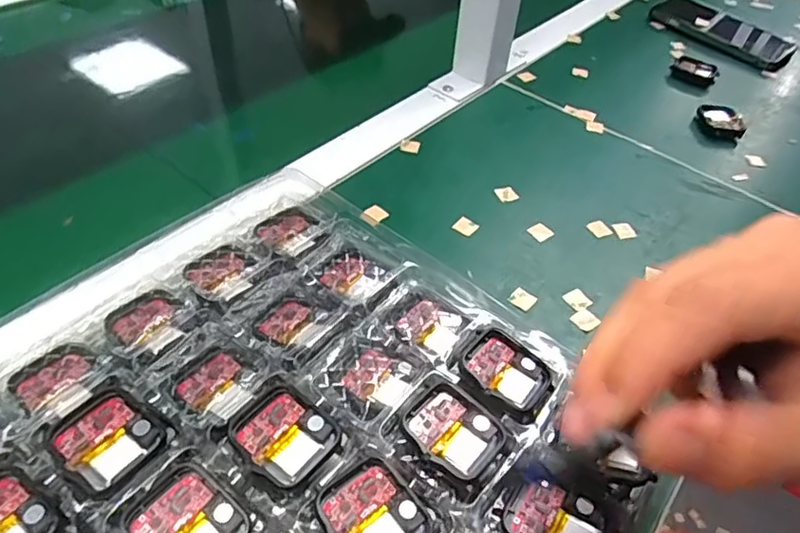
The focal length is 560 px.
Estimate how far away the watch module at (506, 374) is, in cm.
28.9
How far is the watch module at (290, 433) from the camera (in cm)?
25.4
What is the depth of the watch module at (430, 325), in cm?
31.7
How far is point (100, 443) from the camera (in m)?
0.24
